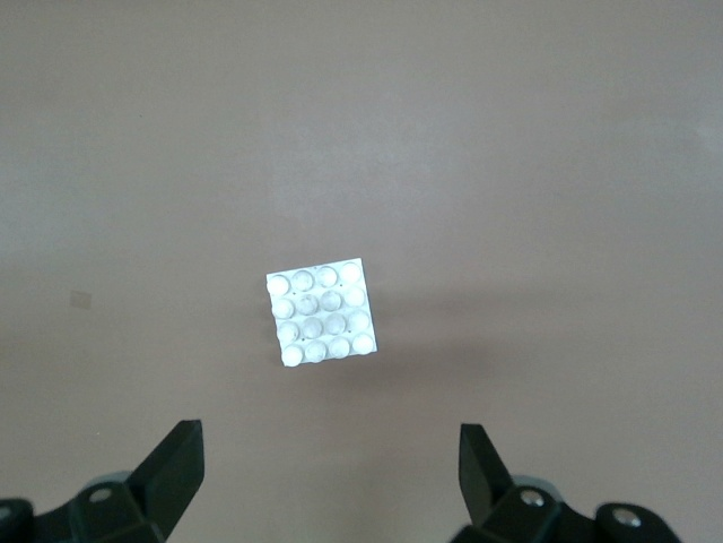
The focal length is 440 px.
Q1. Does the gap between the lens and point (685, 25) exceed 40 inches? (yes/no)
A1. no

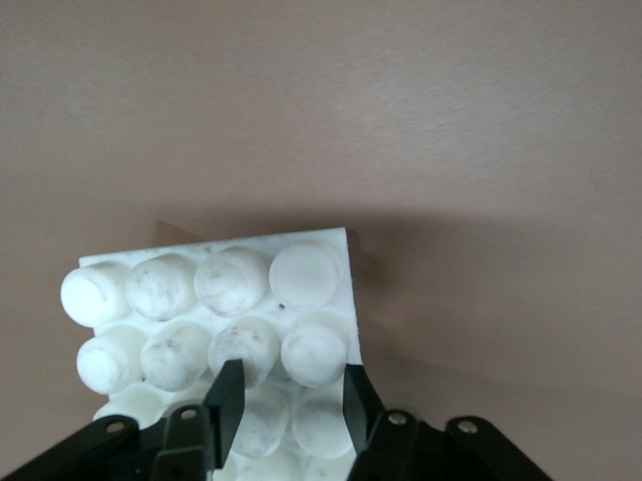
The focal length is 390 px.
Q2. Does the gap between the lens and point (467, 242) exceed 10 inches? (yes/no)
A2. no

